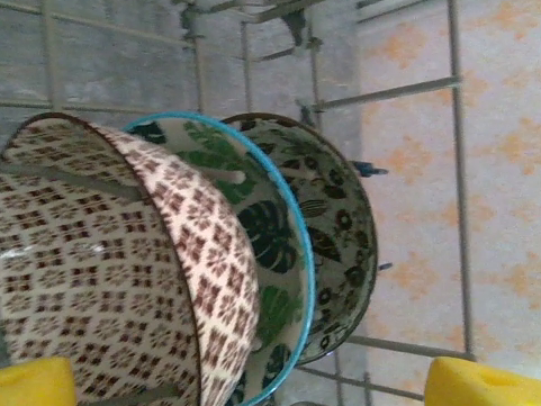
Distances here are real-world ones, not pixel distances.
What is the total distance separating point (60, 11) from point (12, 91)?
2.09 inches

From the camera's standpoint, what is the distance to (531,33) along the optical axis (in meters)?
0.471

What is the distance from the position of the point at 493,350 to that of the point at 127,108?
1.490 feet

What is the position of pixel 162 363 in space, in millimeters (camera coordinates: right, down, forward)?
(-42, 63, 167)

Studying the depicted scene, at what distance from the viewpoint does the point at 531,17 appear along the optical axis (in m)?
0.472

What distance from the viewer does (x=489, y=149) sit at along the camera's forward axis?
0.492 m

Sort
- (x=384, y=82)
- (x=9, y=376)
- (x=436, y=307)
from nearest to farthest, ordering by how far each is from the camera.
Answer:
(x=9, y=376) < (x=436, y=307) < (x=384, y=82)

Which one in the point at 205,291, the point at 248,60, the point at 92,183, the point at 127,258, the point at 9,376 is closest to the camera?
the point at 9,376

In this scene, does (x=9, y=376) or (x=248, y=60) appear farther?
(x=248, y=60)

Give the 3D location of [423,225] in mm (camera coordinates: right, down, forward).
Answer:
(182, 27, 532)

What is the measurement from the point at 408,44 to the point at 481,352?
370 millimetres

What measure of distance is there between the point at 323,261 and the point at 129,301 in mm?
84

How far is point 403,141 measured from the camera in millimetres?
549

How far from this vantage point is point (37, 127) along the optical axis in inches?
5.24

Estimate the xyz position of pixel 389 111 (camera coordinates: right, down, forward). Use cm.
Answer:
(14.9, -11.4, 56.1)

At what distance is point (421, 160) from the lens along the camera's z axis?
536 millimetres

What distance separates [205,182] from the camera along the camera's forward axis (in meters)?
0.134

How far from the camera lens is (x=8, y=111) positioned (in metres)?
0.202

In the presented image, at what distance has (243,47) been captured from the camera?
0.329m

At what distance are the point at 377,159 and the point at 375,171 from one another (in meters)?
0.330

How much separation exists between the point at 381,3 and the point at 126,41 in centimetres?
39.0

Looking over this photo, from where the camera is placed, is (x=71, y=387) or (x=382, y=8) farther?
(x=382, y=8)
